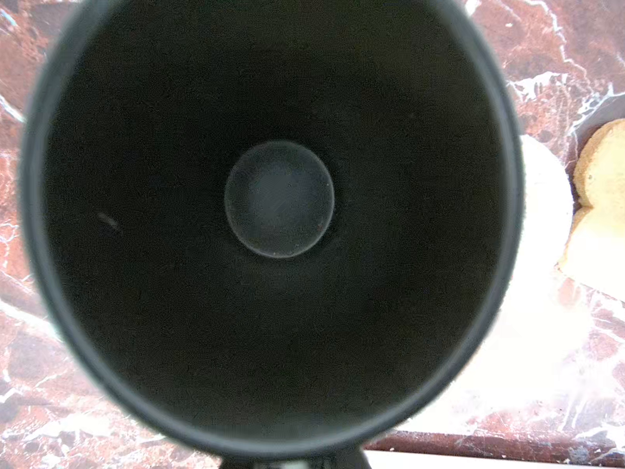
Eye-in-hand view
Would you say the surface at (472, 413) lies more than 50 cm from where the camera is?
No.
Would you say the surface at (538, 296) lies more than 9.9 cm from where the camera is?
Yes.
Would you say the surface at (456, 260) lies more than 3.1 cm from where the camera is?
Yes.
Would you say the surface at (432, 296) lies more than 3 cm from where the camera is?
Yes.
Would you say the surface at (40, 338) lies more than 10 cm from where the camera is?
Yes.
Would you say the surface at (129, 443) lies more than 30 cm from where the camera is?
No.
